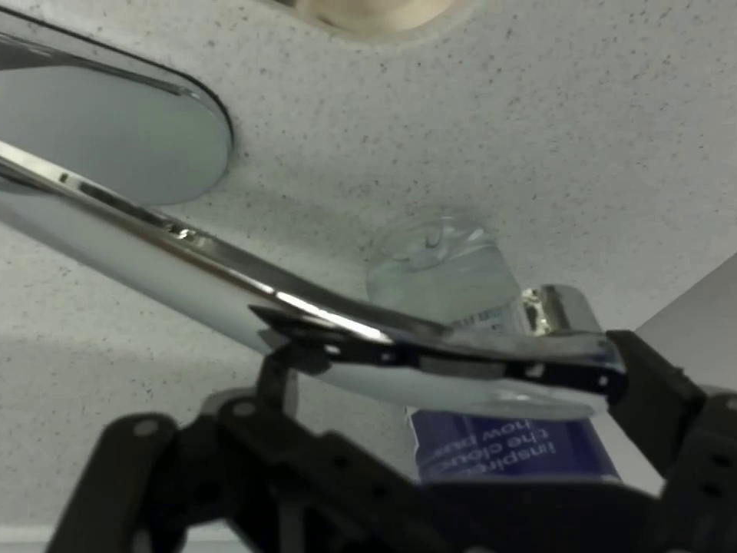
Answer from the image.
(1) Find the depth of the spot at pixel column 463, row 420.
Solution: About 245 mm
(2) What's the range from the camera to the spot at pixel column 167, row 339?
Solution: About 311 mm
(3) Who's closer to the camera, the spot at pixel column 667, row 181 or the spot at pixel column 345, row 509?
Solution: The spot at pixel column 345, row 509
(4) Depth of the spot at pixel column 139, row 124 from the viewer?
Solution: About 208 mm
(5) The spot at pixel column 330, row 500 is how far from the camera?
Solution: About 83 mm
